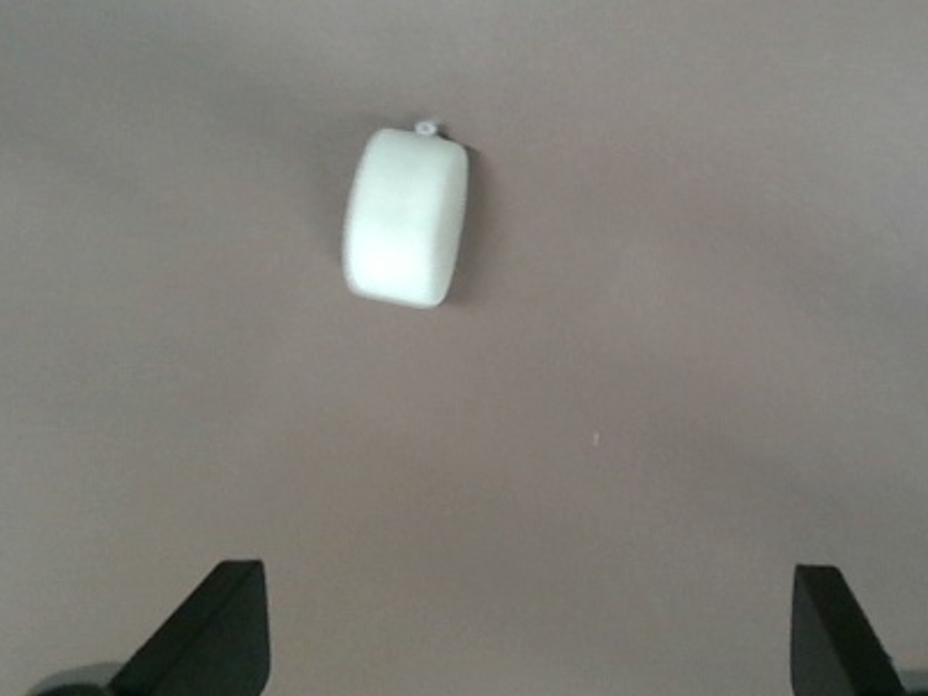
### What is the remaining forward travel for the fingers to reach the bun? No need to be exact. Reply in plain English.
About 15 cm along the axis.

### Sideways and up-down adjustment to point the claw at the bun? No need to be exact. Reply in plain English.
The offset is 5 cm left and 7 cm up.

